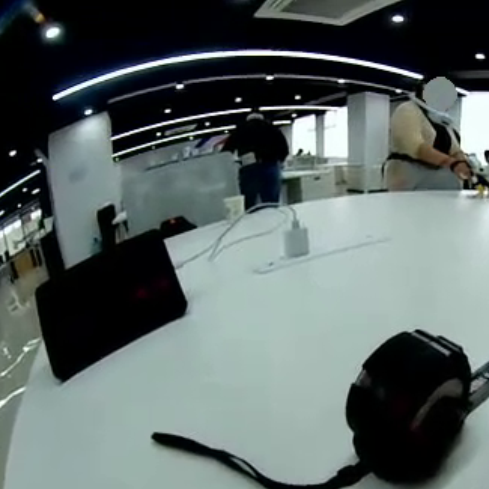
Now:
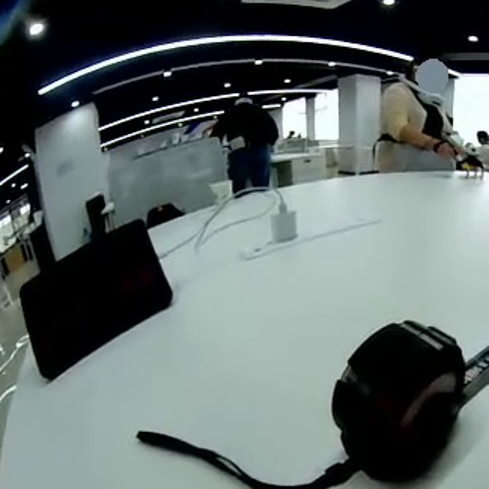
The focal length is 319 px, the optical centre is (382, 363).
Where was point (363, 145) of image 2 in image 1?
[372, 163]
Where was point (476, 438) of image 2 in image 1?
[482, 444]
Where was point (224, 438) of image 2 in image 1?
[239, 441]
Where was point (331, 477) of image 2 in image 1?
[343, 478]
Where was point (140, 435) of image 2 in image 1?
[155, 436]
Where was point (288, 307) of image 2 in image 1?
[300, 320]
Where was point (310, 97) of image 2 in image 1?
[320, 114]
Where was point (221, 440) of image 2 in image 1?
[235, 442]
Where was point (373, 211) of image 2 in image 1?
[383, 229]
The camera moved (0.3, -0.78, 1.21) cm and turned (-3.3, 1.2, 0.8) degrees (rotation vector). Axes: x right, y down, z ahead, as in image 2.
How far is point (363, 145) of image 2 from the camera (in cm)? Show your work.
Match in image 1: (372, 163)
Lens distortion: too large to triangulate
Depth by eye ≈ 492.9 cm
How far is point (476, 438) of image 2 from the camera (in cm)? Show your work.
Match in image 1: (482, 444)
Lens distortion: too large to triangulate
Depth by eye ≈ 23.2 cm
